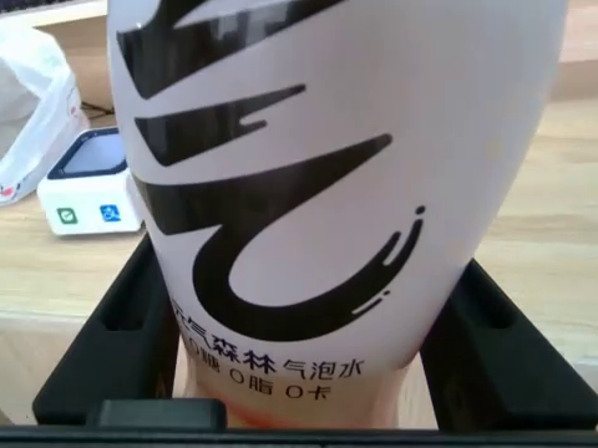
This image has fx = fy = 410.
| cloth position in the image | cloth not found |
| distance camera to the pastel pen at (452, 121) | can't see any pastel pen |
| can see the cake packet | no |
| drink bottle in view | yes |
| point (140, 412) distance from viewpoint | 6.1 cm |
